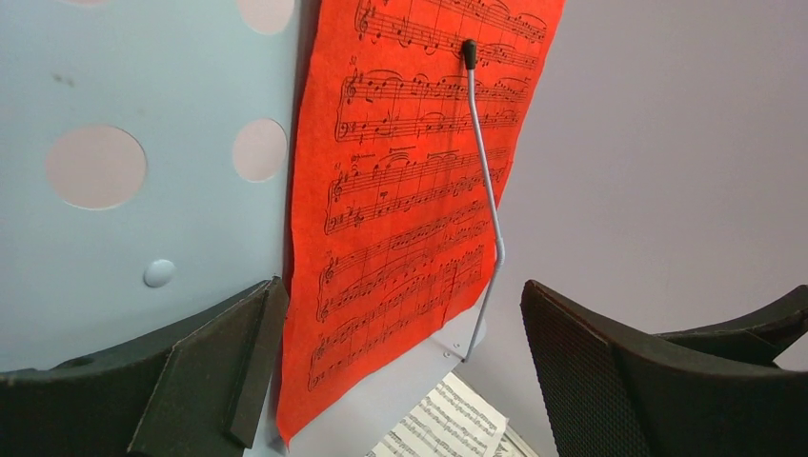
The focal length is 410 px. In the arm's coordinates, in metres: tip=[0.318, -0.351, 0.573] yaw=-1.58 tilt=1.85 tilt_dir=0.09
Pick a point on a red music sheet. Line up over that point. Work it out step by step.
Red music sheet: pixel (393, 230)
Where the gripper would land: (328, 440)
Gap right in the picture ~ 0.001 m
Gap up in the picture ~ 0.054 m
Picture right, in the arm's axes = (cos(yaw), sin(yaw)) = (cos(-1.58), sin(-1.58)) = (-0.009, -1.000)
Picture up, in the arm's axes = (-sin(yaw), cos(yaw)) = (1.000, -0.009)
Move = gap right * picture right + gap up * picture up = 0.001 * (-0.009, -1.000) + 0.054 * (1.000, -0.009) = (0.054, -0.001) m
Goal = tip + move = (0.318, -0.351) + (0.054, -0.001) = (0.372, -0.352) m
Distance to move = sqrt(0.054**2 + (-0.001)**2) = 0.054 m
Lined up before the move (within 0.02 m)? 0.054 >= 0.02, so no
